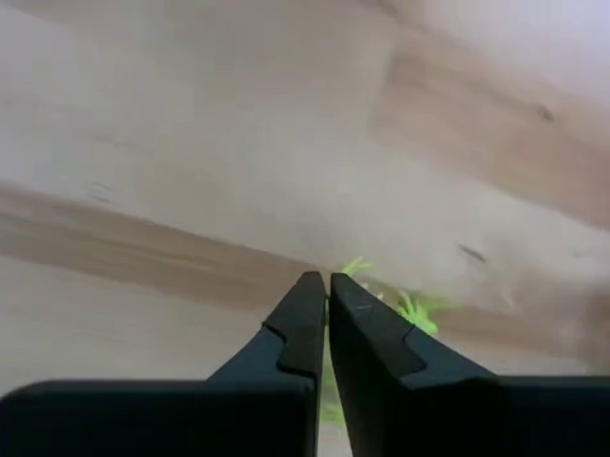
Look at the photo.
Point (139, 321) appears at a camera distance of 4.7 inches.
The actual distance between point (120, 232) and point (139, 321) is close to 1.0 inches.
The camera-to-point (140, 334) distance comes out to 4.7 inches.
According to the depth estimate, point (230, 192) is 4.9 inches from the camera.
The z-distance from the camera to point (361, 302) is 3.4 inches.
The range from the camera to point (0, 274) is 4.2 inches.
